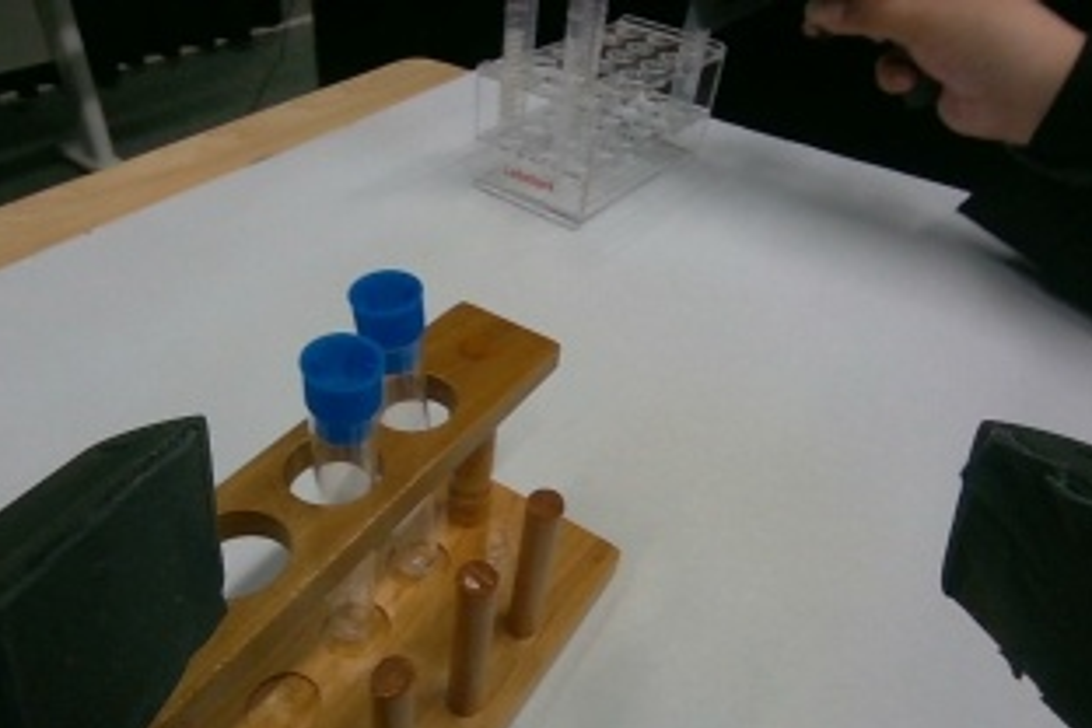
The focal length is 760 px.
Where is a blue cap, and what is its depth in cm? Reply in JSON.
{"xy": [337, 358], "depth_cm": 14.9}
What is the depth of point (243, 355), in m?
0.34
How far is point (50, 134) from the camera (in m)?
1.82
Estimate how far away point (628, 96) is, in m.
0.42
